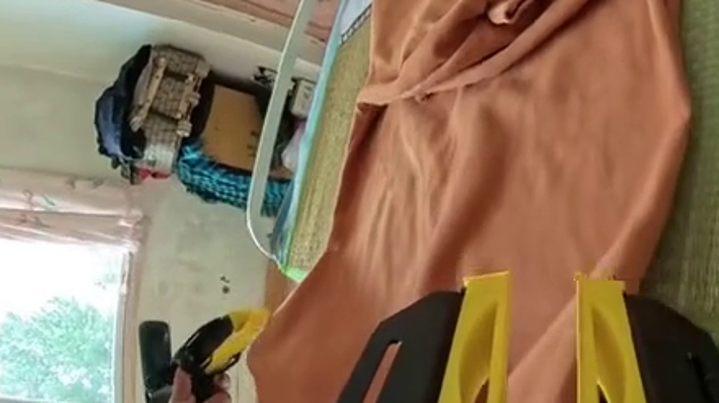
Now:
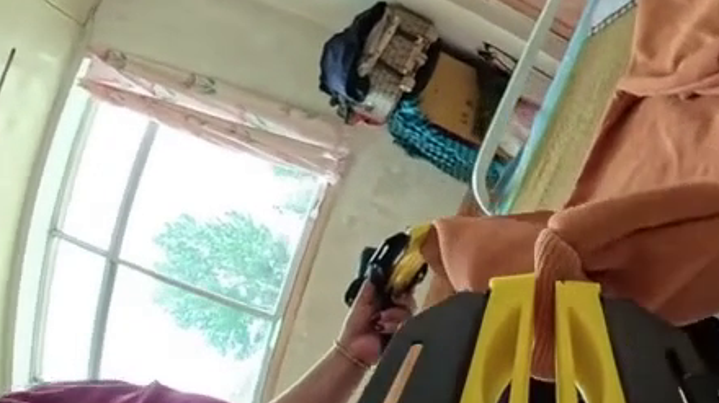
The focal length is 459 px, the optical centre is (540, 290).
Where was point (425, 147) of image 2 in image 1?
[219, 190]
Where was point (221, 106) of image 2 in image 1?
[8, 195]
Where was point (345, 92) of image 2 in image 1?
[122, 151]
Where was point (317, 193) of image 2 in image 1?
[123, 264]
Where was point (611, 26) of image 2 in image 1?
[358, 32]
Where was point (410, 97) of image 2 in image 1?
[191, 141]
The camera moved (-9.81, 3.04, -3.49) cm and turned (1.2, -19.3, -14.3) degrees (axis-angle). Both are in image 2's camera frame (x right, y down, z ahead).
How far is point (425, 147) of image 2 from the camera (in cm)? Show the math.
Match in image 1: (219, 190)
Lens distortion: too large to triangulate
Estimated depth ≈ 262.8 cm
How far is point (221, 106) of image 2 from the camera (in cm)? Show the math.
Match in image 1: (8, 195)
Lens distortion: too large to triangulate
Estimated depth ≈ 235.6 cm
